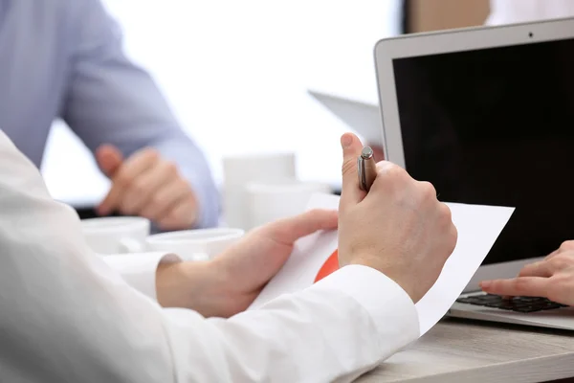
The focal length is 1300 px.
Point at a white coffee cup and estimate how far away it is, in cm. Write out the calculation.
Location: (194, 242)
Edge pixels: (145, 246), (242, 236)
Size in pixels = √((242 − 145)² + (246 − 236)²) = 98 px
Actual size ≈ 9.5 cm
Distance = focal length × actual size ÷ size in pixels = 1300 × 9.5 ÷ 98 = 126.0 cm
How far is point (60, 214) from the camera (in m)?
0.903
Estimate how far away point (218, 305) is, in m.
1.173
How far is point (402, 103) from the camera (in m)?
1.155
